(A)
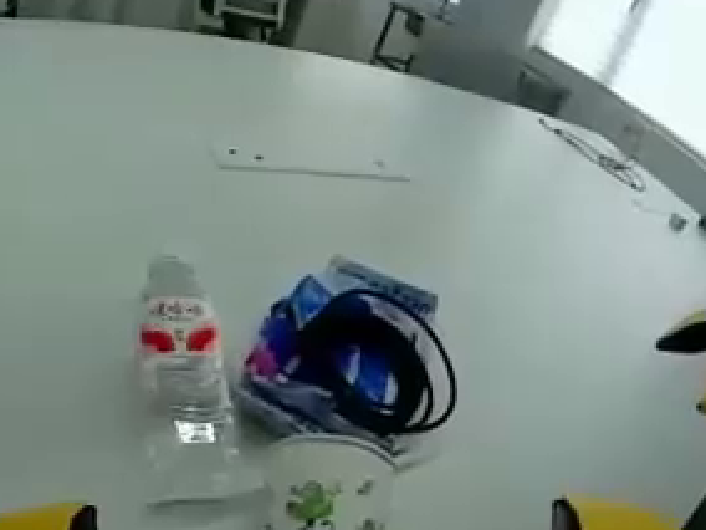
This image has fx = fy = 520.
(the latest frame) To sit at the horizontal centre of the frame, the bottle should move right.
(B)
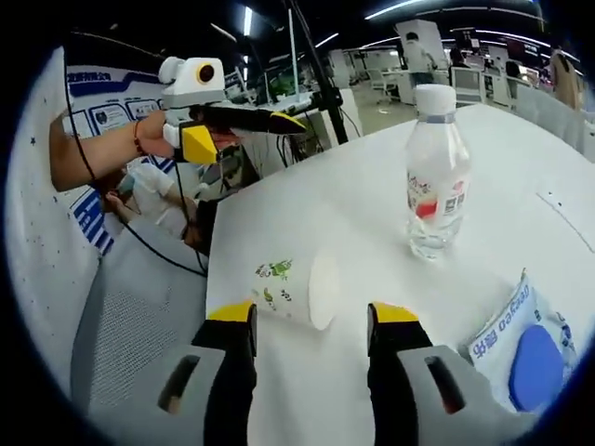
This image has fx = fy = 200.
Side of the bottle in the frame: right.
